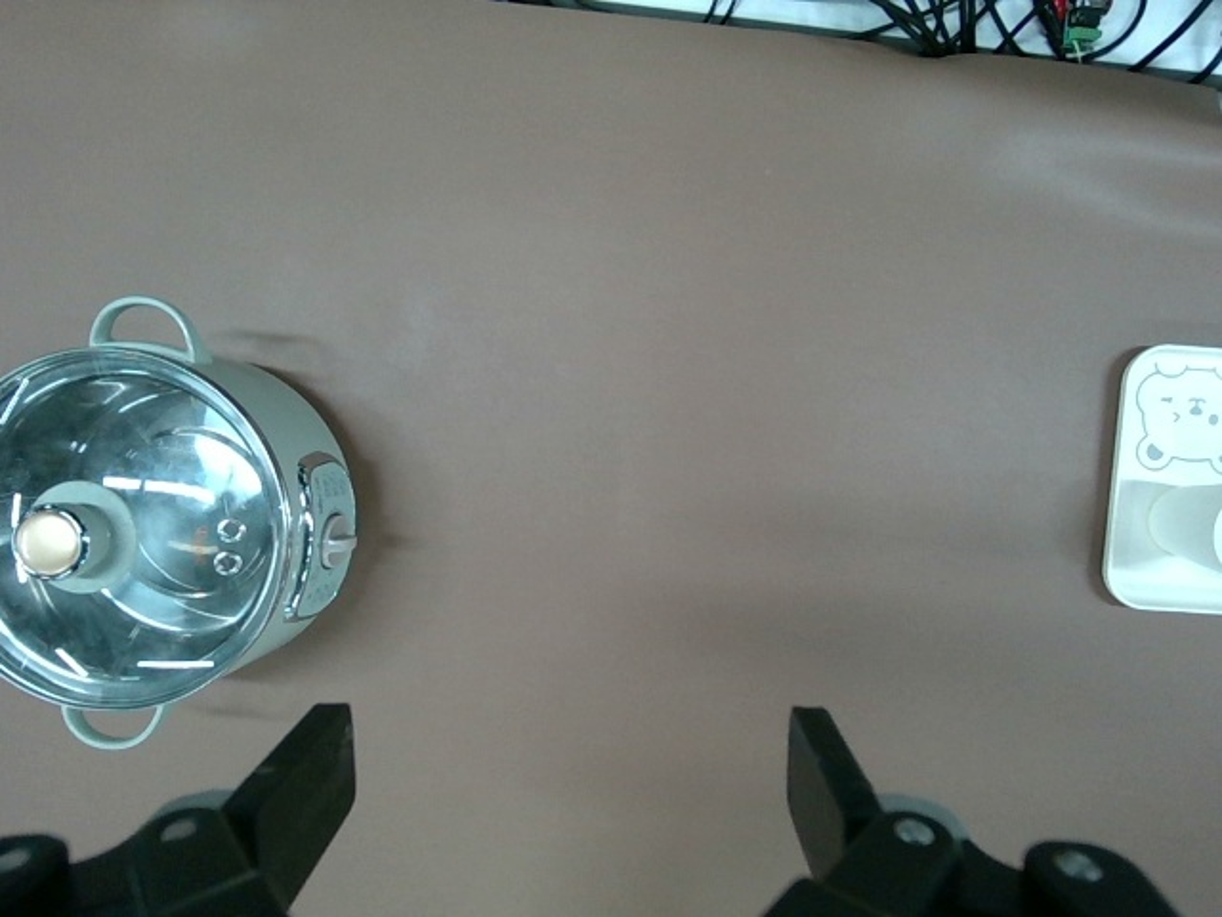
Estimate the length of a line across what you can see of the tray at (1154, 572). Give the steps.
True size ≈ 22.2 cm
Edges: (1161, 346), (1161, 610)
Apparent size = 610 - 346 = 264 px
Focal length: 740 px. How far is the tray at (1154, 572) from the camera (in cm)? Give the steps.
Depth = focal length * true size / apparent size = 740 * 22.2 / 264 = 62.2 cm
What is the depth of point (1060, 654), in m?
0.629
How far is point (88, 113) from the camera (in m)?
0.605
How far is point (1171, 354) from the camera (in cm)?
61.3
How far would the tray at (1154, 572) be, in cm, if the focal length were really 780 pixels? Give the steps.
Depth = focal length * true size / apparent size = 780 * 22.2 / 264 = 65.6 cm
